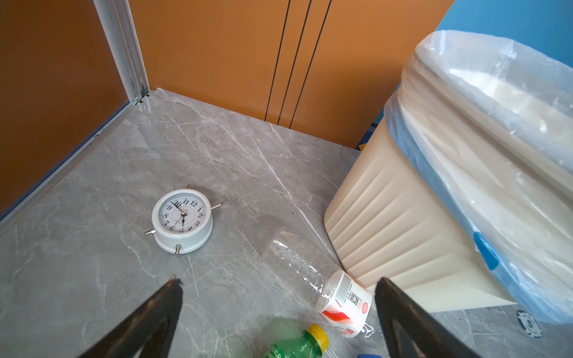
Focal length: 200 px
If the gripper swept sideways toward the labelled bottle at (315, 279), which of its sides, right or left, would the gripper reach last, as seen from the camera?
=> Right.
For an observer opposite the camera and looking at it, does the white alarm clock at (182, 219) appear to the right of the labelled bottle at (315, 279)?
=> Yes.
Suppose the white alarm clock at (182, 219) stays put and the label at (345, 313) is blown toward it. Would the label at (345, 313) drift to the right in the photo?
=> No.
